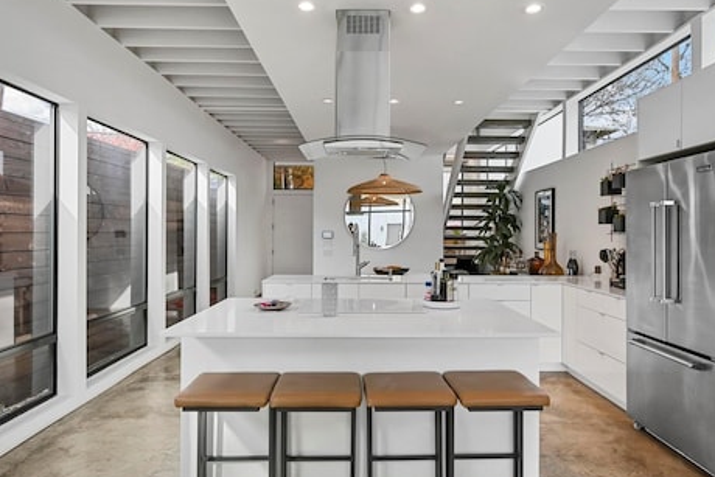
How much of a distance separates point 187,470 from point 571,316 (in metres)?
3.64

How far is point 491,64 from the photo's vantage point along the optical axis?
3754 mm

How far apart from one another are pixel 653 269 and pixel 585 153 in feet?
8.52

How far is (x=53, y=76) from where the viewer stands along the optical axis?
355 centimetres

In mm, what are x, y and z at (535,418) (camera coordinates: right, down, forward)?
(928, 939, 2745)

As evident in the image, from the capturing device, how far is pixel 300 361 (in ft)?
9.15

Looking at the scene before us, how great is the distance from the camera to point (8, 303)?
3407 mm

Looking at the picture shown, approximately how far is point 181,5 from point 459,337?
9.60 ft

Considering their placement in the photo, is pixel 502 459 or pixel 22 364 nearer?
pixel 502 459

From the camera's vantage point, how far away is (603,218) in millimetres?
4941

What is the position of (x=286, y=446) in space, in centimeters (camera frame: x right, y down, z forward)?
(-35, 102, 259)

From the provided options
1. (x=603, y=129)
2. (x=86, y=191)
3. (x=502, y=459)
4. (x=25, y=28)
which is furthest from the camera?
(x=603, y=129)

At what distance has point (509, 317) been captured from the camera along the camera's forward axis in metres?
2.91

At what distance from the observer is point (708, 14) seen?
154 inches

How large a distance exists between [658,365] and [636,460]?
23.2 inches

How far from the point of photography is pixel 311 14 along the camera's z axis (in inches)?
115

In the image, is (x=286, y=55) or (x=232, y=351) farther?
(x=286, y=55)

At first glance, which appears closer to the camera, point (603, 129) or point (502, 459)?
point (502, 459)

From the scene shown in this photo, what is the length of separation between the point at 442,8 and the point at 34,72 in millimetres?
2575

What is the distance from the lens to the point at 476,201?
8.39 m

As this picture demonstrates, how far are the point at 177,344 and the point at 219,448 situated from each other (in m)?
4.00

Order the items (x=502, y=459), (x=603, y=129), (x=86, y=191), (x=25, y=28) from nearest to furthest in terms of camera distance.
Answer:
(x=502, y=459)
(x=25, y=28)
(x=86, y=191)
(x=603, y=129)

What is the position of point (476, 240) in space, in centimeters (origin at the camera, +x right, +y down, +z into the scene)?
(185, 2, 815)
